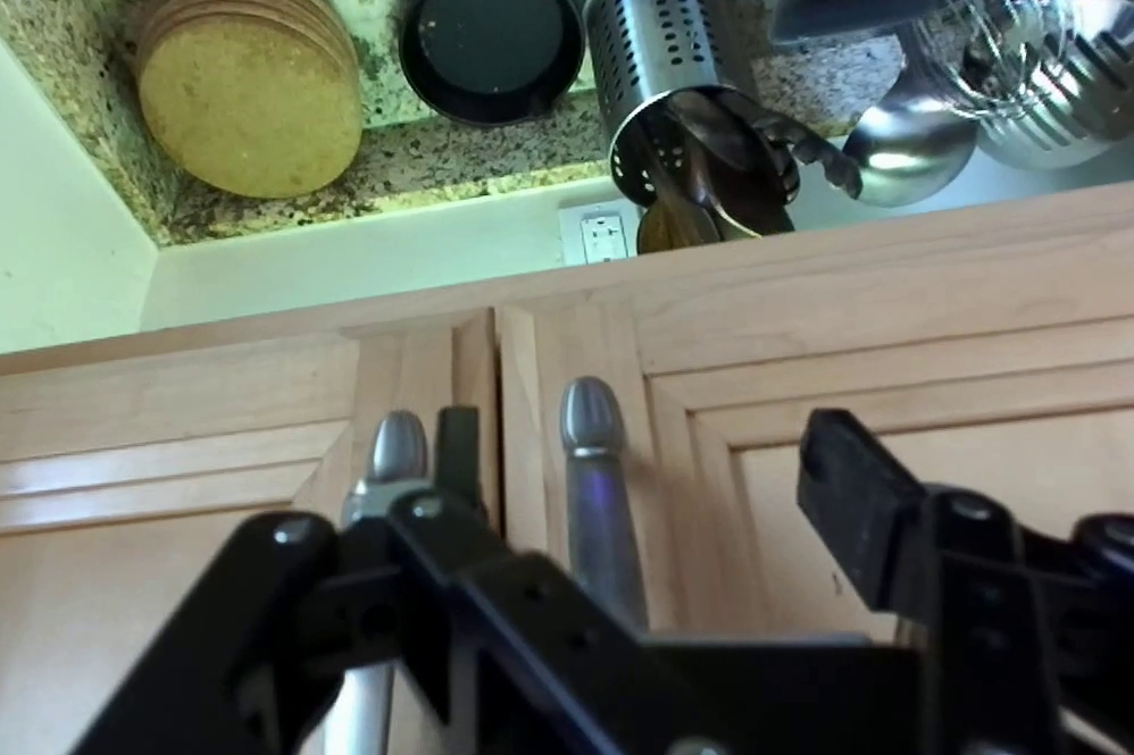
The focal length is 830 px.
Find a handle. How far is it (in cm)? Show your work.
Location: (594, 437)
Edges: (568, 509), (629, 502)
Size in pixels = sqrt((629 - 568)^2 + (509 - 502)^2) = 61 px
Physical size ≈ 1.4 cm
Depth = focal length * physical size / size in pixels = 830 * 1.4 / 61 = 19.0 cm
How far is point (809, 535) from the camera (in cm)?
20.0
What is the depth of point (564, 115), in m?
0.757
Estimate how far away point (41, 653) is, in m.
0.219
